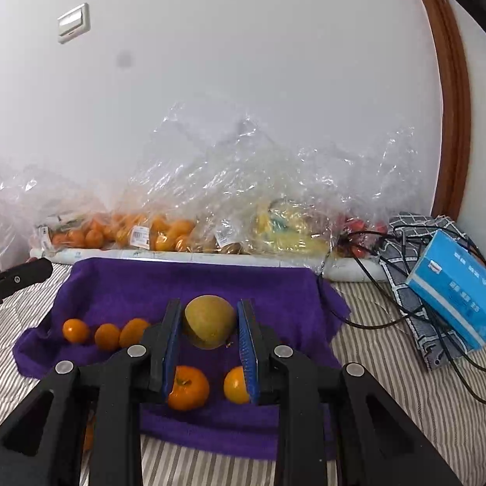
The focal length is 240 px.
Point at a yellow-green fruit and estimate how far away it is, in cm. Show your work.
Position in the image: (209, 321)
Edges: (210, 295), (210, 349)
Size in the image = 349 − 295 = 54 px
True size ≈ 2.5 cm
Distance = focal length × true size / size in the image = 240 × 2.5 / 54 = 11.1 cm
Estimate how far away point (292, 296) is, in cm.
27.4
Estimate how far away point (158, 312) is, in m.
0.293
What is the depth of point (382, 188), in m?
0.326
